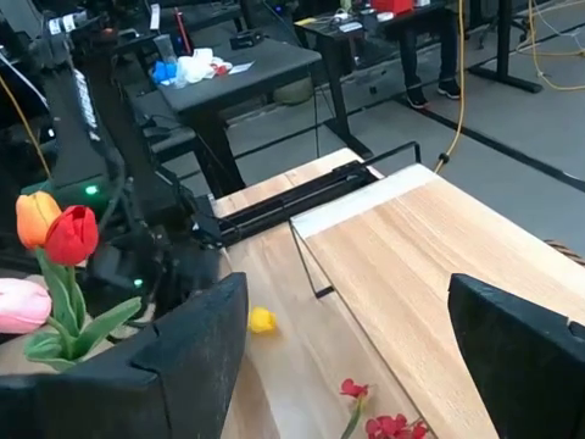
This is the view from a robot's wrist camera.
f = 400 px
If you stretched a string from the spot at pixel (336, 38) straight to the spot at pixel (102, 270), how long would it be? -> about 2.28 meters
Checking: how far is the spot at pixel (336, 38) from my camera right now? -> about 2.34 meters
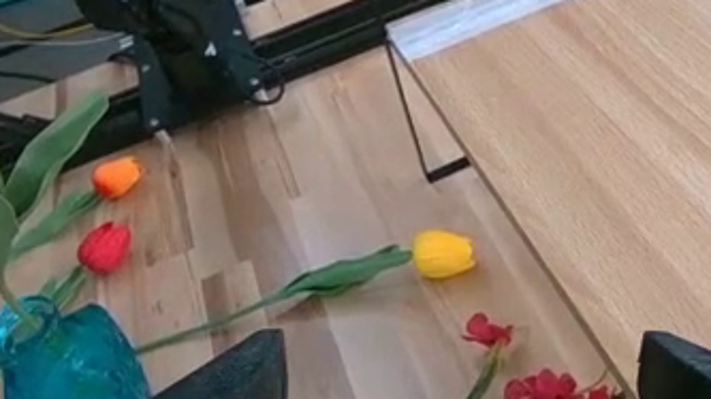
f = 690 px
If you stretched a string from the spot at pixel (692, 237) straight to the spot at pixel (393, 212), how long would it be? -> about 0.30 meters
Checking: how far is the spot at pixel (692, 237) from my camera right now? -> about 0.30 meters
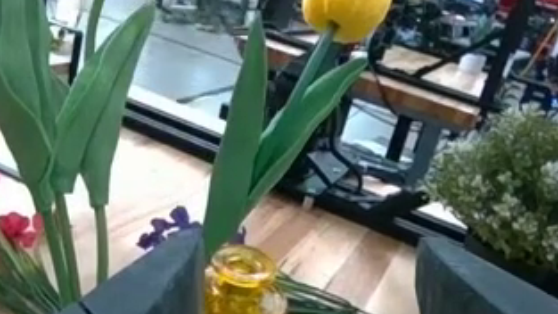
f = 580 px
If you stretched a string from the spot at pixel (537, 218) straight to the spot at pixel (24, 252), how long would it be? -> about 0.44 meters
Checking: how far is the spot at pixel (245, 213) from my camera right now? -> about 0.23 meters
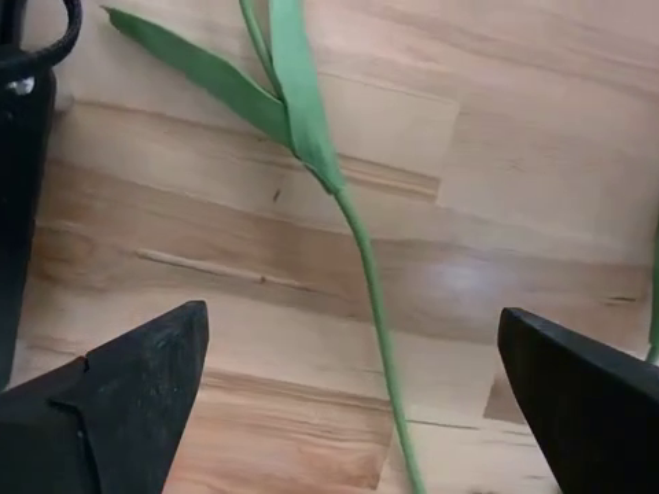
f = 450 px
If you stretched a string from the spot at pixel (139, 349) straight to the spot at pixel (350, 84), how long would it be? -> about 0.14 meters
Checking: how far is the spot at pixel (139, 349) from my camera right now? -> about 0.08 meters
